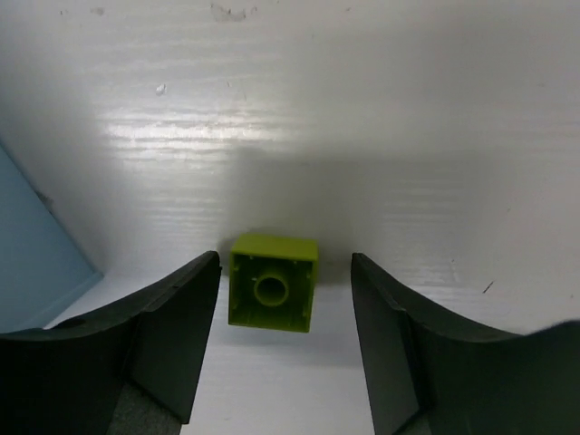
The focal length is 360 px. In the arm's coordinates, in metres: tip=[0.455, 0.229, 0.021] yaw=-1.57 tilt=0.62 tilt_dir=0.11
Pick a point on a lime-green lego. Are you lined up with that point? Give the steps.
Lime-green lego: at (273, 267)
Going straight down, the gripper lands at: (284, 260)
Error right in the picture ≈ -0.002 m
Error up in the picture ≈ 0.002 m
Picture right, in the arm's axes = (cos(yaw), sin(yaw)) = (cos(-1.57), sin(-1.57)) = (0.001, -1.000)
Picture up, in the arm's axes = (-sin(yaw), cos(yaw)) = (1.000, 0.001)
Move = error right * picture right + error up * picture up = -0.002 * (0.001, -1.000) + 0.002 * (1.000, 0.001) = (0.002, 0.002) m
Target = tip + move = (0.455, 0.229) + (0.002, 0.002) = (0.457, 0.231) m
Distance to move = sqrt(0.002^2 + 0.002^2) = 0.003 m
Lined up (within 0.02 m)? 0.003 < 0.02, so yes
